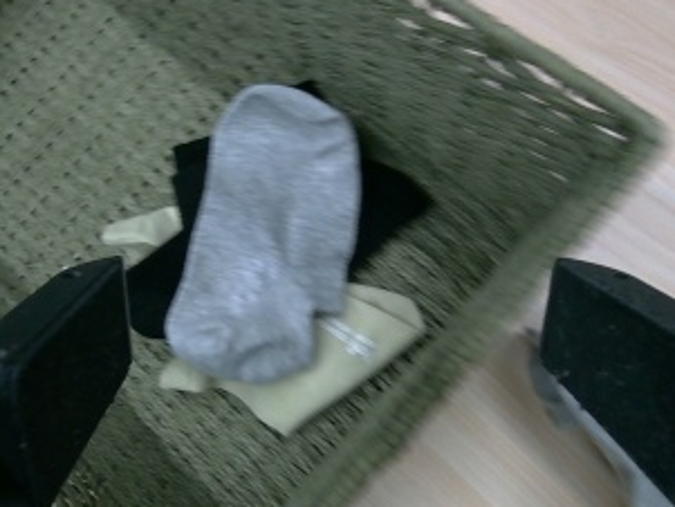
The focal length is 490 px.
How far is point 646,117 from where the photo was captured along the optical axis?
0.478 feet

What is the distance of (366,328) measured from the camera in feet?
0.77

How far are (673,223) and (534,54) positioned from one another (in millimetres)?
158

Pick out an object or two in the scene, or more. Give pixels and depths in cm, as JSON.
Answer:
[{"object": "grey sock", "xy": [267, 238], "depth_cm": 22.2}]

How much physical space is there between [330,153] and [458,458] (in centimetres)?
16.3

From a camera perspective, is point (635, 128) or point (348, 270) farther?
point (348, 270)

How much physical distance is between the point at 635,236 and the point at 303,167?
0.561 feet

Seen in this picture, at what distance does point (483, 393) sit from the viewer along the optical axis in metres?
0.25

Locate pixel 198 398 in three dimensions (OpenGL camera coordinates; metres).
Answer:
(-0.075, -0.077, -0.255)

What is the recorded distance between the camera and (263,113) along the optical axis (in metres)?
0.23

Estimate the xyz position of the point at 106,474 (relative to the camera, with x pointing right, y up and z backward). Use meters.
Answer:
(-0.123, -0.118, -0.248)

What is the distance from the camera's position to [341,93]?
0.28 m

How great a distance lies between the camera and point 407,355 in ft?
0.80

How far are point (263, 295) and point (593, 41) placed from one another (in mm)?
229

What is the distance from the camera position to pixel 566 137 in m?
0.17

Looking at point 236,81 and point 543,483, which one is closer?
point 543,483

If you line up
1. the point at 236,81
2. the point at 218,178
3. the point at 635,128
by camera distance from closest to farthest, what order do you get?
the point at 635,128, the point at 218,178, the point at 236,81

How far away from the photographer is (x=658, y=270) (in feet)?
0.84
